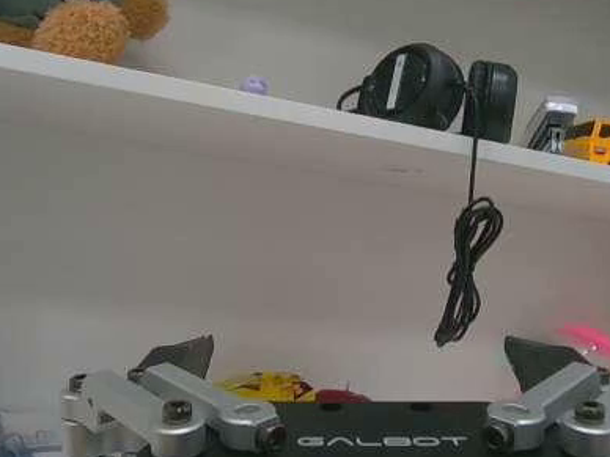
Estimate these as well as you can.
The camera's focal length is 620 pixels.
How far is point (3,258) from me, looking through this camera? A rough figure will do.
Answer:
approximately 67 cm
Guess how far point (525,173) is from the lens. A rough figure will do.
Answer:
approximately 60 cm
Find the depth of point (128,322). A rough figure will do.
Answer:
approximately 70 cm
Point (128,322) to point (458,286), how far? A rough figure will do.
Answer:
approximately 38 cm
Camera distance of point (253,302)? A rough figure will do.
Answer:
approximately 74 cm
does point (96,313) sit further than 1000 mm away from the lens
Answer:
nope
